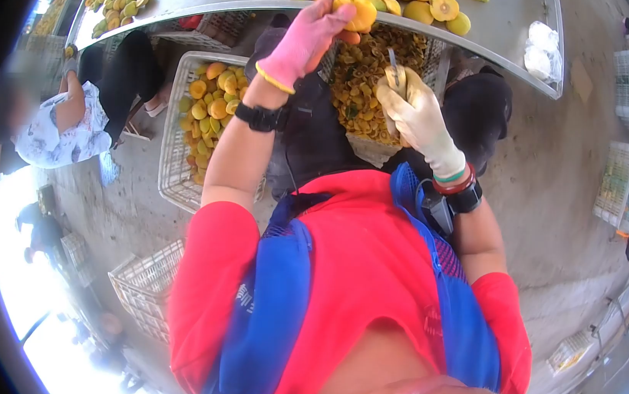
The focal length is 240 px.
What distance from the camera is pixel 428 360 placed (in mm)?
144

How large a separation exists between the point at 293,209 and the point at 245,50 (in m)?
0.811

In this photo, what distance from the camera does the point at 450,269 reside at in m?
0.235

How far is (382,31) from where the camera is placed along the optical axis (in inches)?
26.83

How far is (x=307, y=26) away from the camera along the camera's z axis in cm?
23.1

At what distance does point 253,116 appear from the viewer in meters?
0.297

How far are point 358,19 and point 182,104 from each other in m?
0.729

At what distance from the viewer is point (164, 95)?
87.1cm

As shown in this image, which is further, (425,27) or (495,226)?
(425,27)

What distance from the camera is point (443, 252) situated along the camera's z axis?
264mm

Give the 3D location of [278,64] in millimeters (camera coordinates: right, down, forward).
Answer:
(-50, -162, 257)

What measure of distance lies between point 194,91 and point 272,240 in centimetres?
71.7

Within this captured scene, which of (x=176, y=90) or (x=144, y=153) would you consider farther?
(x=144, y=153)

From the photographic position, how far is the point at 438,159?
26.4 centimetres

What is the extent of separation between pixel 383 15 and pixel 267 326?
0.507 m

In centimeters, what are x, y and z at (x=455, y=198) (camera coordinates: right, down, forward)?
(19.5, 0.4, 28.6)

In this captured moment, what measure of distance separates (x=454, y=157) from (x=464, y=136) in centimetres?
15.8

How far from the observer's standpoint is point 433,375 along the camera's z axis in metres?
0.136

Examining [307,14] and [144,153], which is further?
[144,153]

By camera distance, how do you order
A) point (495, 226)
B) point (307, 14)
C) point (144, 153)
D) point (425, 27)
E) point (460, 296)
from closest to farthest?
point (460, 296) → point (307, 14) → point (495, 226) → point (425, 27) → point (144, 153)

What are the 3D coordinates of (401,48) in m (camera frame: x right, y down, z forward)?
(0.300, -0.541, 0.688)

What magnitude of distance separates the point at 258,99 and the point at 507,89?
44.4 centimetres

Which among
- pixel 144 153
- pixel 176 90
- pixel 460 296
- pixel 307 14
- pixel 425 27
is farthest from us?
pixel 144 153
